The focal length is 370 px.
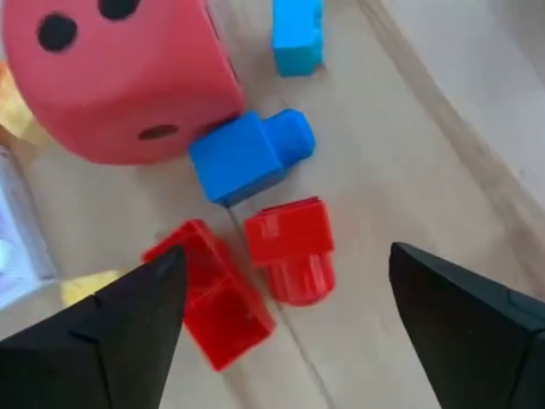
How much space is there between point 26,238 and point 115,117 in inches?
4.48

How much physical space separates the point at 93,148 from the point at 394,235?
151mm

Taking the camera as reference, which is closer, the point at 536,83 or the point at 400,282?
the point at 400,282

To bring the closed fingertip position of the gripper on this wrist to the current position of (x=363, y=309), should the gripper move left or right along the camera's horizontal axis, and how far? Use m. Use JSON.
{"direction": "right", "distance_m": 0.040}

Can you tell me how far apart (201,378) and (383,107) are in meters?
0.18

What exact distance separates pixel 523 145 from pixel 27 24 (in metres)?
0.23

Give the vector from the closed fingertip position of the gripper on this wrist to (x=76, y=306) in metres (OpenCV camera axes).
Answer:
(-0.044, 0.001, -0.041)

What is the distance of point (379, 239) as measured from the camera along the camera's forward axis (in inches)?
7.65

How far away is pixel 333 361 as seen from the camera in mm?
192

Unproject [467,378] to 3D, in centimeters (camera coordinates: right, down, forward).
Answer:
(3.9, 3.5, 7.5)

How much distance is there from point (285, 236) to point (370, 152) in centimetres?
8.7

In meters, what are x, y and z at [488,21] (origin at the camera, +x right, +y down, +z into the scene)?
(0.115, -0.097, 0.197)

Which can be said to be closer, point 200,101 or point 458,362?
point 458,362

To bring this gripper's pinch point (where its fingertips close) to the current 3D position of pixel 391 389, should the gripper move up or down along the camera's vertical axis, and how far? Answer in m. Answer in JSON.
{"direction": "down", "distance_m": 0.075}

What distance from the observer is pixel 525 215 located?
18.7 cm

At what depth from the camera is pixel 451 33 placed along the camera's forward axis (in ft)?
0.65

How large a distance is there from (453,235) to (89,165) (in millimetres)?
208

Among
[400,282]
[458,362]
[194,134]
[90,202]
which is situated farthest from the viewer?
[90,202]

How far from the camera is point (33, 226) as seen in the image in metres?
0.21

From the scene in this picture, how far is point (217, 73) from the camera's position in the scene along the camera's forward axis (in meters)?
0.15

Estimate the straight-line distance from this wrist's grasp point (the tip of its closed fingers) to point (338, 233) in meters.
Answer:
0.09

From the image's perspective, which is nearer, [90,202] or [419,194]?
[419,194]

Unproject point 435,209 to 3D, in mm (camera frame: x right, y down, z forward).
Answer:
(84, 3, 192)

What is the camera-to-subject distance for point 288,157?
179mm

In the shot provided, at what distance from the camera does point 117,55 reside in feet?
0.44

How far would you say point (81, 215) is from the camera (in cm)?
21.7

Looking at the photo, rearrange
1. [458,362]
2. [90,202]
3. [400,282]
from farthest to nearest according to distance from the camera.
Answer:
[90,202] > [400,282] > [458,362]
